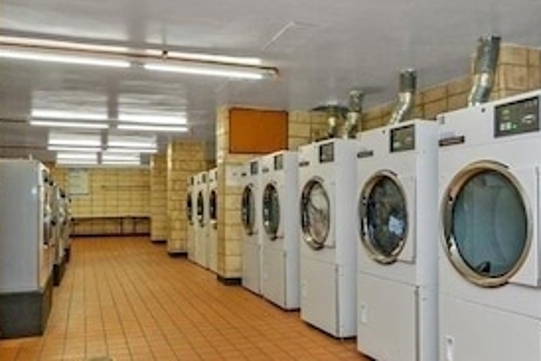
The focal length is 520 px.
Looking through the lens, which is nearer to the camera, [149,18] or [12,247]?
[149,18]

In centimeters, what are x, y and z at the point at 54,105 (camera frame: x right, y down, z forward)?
(-321, -110, 748)

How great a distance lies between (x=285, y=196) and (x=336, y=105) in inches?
89.9

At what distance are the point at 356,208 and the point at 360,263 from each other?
0.50 meters

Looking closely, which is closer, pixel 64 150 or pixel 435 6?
pixel 435 6

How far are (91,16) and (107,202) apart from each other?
44.9 ft

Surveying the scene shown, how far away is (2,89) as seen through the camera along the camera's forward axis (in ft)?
20.9

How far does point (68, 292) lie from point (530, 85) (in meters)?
6.16

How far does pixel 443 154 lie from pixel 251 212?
12.7 ft

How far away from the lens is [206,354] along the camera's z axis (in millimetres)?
4283

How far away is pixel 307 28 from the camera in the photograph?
4.39 metres

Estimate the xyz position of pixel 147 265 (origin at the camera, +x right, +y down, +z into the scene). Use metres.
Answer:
(-2.41, 1.64, 9.82)

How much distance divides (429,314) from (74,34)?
361 centimetres

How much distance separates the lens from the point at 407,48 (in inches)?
197

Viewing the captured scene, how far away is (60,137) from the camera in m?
10.6

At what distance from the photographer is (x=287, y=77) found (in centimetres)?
600

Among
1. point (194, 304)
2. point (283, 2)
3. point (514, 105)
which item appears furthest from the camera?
point (194, 304)

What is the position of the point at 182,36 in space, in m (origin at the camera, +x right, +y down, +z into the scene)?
(-0.79, -1.26, 4.51)

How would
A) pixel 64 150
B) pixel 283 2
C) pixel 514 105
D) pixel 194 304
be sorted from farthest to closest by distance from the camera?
pixel 64 150 > pixel 194 304 > pixel 283 2 > pixel 514 105

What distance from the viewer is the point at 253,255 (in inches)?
272

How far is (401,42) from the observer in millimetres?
4824

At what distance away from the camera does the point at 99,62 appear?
4886mm

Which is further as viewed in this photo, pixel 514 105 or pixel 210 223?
pixel 210 223
